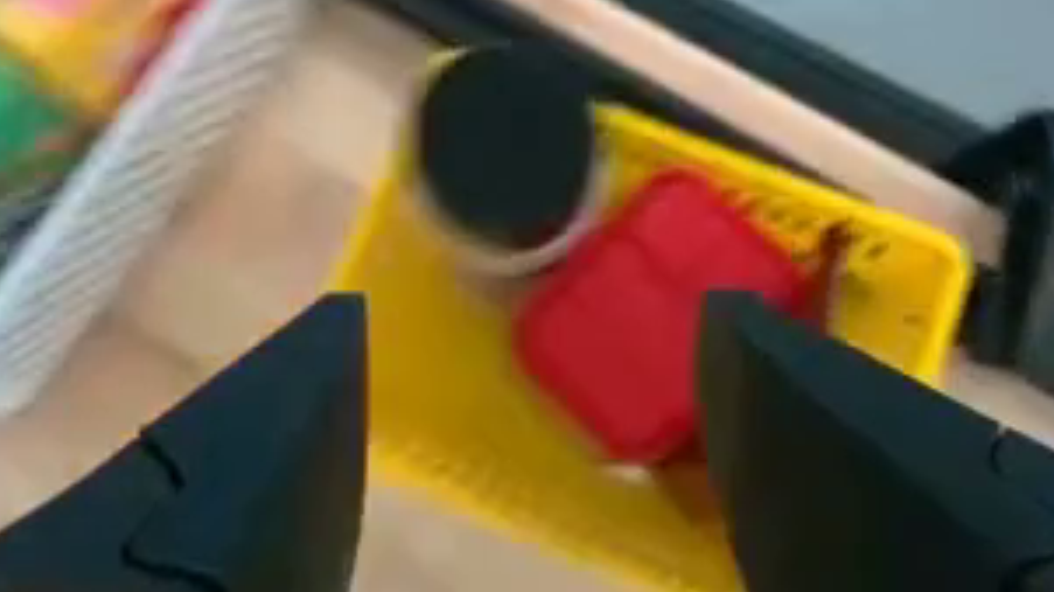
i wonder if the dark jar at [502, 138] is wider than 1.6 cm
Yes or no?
Yes.
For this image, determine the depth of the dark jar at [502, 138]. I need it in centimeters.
24.5
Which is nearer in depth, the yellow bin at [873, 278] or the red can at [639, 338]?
red can
